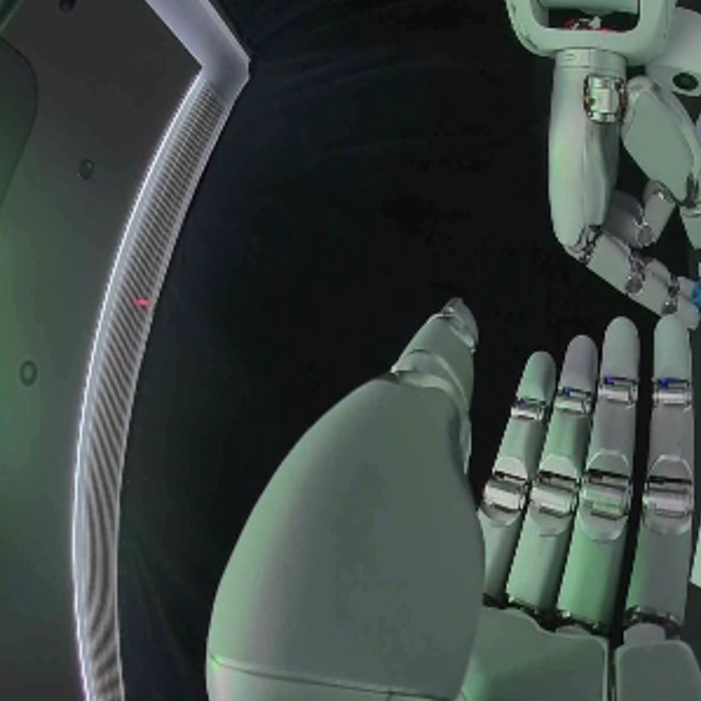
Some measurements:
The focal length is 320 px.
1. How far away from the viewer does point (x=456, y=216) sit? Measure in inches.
about 28.3 inches
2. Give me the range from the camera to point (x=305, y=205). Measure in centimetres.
about 97.2 centimetres
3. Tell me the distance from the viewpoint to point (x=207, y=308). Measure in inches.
about 42.8 inches
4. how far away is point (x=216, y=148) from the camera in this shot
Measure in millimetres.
about 1412 millimetres
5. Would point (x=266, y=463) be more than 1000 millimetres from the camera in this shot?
no
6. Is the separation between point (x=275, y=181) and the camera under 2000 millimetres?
yes
